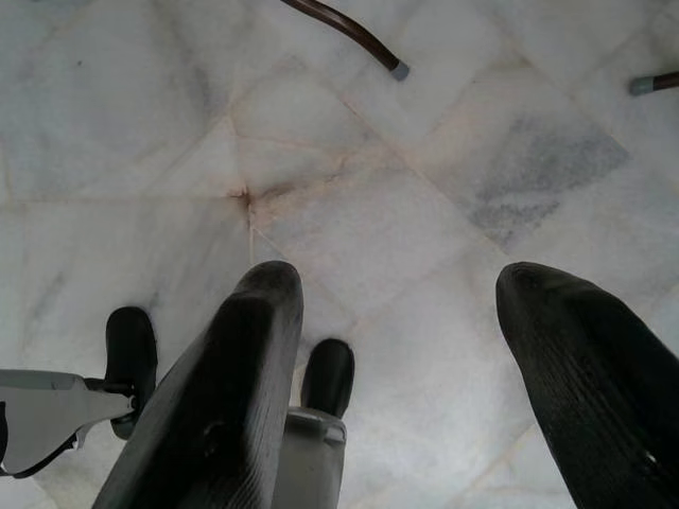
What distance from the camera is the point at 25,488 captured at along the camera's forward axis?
0.65 metres

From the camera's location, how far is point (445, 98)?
679mm

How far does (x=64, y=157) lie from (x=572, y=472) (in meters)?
0.82

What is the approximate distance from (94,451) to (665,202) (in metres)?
0.96

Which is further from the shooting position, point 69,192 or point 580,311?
point 69,192

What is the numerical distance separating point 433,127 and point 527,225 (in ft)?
0.69

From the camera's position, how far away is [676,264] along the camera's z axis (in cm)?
64.1

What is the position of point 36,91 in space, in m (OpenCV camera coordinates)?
(-0.511, -0.267, 0.707)

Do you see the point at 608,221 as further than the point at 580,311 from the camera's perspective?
Yes

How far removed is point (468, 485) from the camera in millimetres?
622

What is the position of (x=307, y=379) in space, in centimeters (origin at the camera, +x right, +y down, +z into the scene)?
(-5.1, 19.3, 64.1)

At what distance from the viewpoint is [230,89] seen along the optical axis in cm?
69.4

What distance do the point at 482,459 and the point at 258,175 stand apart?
54.9 centimetres

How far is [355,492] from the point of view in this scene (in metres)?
0.63

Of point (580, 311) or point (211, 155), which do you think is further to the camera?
point (211, 155)

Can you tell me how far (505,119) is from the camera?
671 mm

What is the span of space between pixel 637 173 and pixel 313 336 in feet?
1.83

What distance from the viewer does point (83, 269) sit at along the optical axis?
67.6 centimetres

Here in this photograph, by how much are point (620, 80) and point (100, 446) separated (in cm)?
99.4

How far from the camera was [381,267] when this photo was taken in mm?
658

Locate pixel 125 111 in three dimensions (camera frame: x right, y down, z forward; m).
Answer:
(-0.356, -0.230, 0.698)
